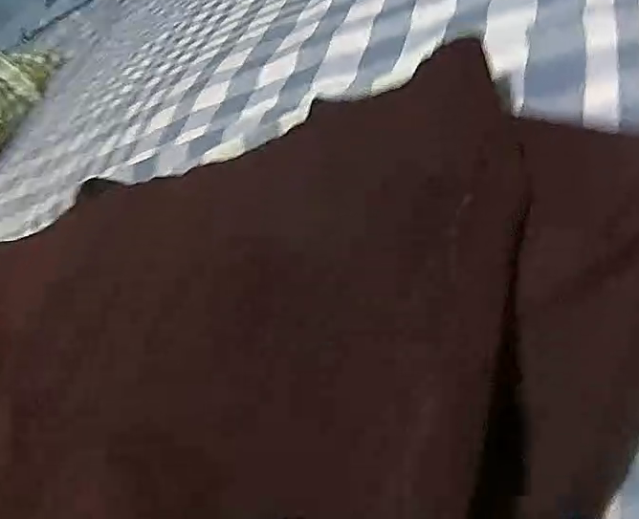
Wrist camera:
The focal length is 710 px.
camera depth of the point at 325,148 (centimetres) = 37.5
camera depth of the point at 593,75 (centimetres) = 31.9
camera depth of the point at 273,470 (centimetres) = 22.6
